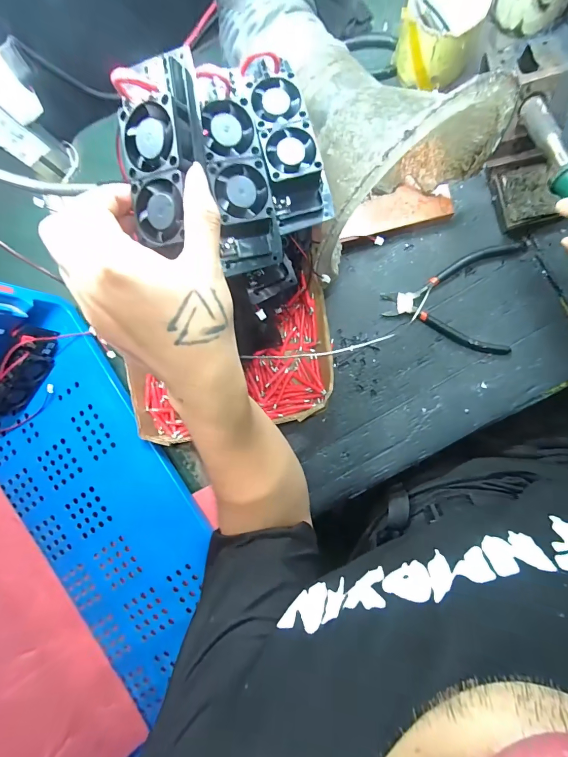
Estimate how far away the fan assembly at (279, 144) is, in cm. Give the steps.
Edges: (260, 53), (309, 228)
Physical span across the line of sight ≈ 13.8 cm
Apparent span = √((309 − 260)² + (228 − 53)²) = 182 px
Focal length ≈ 350 px
Distance = focal length × physical span ÷ apparent span = 350 × 13.8 ÷ 182 = 26.5 cm
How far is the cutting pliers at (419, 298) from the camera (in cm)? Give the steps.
Edges: (383, 316), (526, 245)
Physical span across the line of sight ≈ 18.5 cm
Apparent span = √((526 − 383)² + (316 − 245)²) = 160 px
Distance = focal length × physical span ÷ apparent span = 350 × 18.5 ÷ 160 = 40.5 cm
